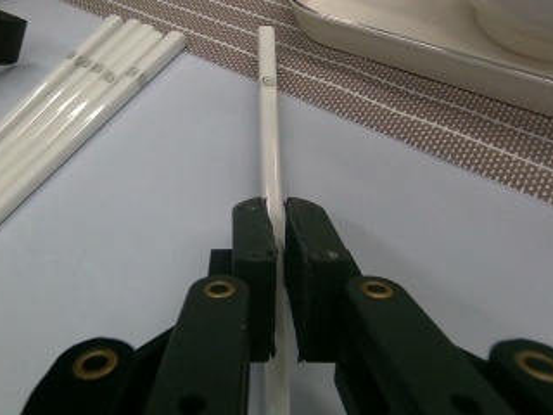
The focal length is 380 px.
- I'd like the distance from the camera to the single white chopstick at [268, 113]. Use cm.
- Approximately 14.2 cm.
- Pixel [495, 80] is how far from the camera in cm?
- Approximately 13.6 cm.
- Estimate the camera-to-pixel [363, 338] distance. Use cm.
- Approximately 6.2 cm.
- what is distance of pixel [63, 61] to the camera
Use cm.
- Approximately 16.1 cm.
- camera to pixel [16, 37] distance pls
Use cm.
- Approximately 15.9 cm.
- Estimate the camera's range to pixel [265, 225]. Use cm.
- Approximately 8.9 cm.
